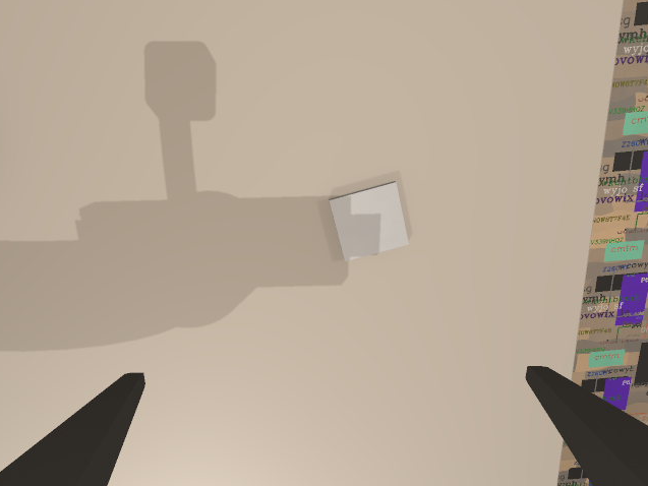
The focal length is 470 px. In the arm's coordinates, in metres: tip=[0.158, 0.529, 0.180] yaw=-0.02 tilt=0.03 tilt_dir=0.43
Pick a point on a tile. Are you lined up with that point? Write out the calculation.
Tile: at (369, 221)
Going straight down, the gripper lands at: (298, 186)
Offset right in the image ≈ 0.051 m
Offset up in the image ≈ -0.026 m
Image right, in the arm's axes = (cos(yaw), sin(yaw)) = (cos(-0.02), sin(-0.02)) = (1.000, -0.020)
Image up, in the arm's axes = (-sin(yaw), cos(yaw)) = (0.020, 1.000)
Move = offset right * image right + offset up * image up = 0.051 * (1.000, -0.020) + (-0.026) * (0.020, 1.000) = (0.050, -0.027) m
Target = tip + move = (0.158, 0.529) + (0.050, -0.027) = (0.208, 0.502) m
Distance to move = sqrt(0.050^2 + (-0.027)^2) = 0.057 m
Lined up (within 0.02 m)? 0.057 >= 0.02, so no
